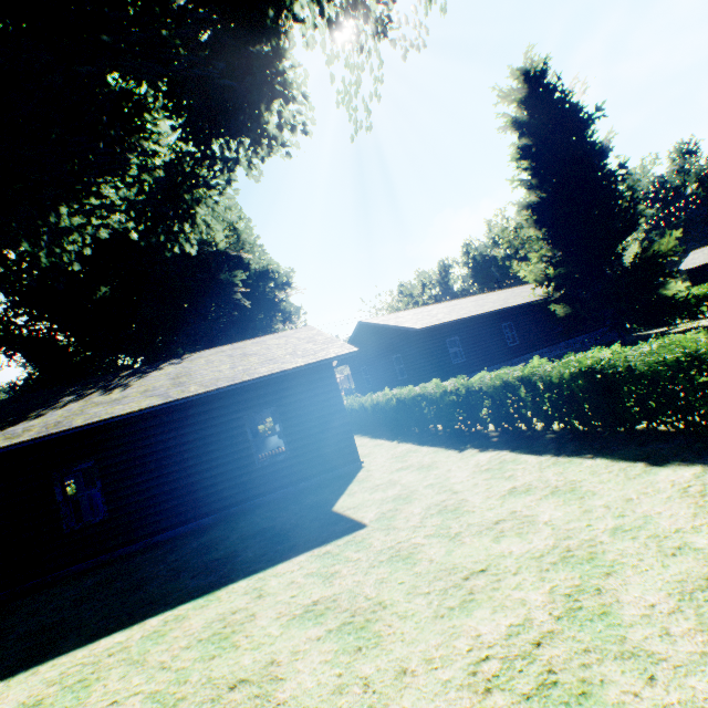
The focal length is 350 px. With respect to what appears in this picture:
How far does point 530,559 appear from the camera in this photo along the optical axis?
439cm

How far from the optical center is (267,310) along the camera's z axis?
3166cm

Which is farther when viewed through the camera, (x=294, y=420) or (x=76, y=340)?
(x=76, y=340)

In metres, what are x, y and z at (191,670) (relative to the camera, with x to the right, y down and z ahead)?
(-1.92, 3.75, 4.18)

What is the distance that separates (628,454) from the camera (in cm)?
655

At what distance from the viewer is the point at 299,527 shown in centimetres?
780

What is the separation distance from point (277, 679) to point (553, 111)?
29.9 metres

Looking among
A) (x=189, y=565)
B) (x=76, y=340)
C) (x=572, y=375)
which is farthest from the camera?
(x=76, y=340)

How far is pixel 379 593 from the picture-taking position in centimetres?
460

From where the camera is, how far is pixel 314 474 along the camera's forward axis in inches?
434

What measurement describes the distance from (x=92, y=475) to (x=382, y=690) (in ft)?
54.9

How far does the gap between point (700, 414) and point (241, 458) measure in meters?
10.5

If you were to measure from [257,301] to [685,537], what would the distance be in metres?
28.7

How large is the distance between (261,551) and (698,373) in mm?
8585

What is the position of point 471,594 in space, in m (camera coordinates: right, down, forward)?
(1.35, 2.77, 4.07)

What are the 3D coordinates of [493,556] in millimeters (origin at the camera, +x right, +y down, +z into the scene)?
(1839, 2668, 4652)

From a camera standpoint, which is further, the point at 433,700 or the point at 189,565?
the point at 189,565

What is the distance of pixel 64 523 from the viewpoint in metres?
9.27

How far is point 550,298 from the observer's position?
2473cm

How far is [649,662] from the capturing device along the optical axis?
274cm

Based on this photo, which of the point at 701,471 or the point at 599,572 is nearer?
the point at 599,572

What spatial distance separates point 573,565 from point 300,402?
27.5ft

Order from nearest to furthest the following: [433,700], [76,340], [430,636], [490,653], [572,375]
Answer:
1. [433,700]
2. [490,653]
3. [430,636]
4. [572,375]
5. [76,340]
